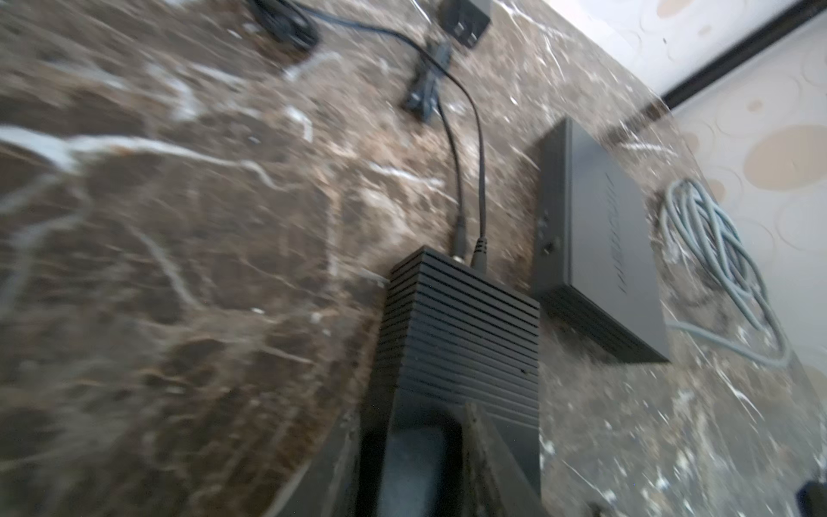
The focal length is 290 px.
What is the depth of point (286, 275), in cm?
11.1
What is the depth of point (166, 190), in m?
0.101
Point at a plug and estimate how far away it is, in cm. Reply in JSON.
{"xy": [466, 31], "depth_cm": 23.4}
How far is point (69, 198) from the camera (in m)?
0.087
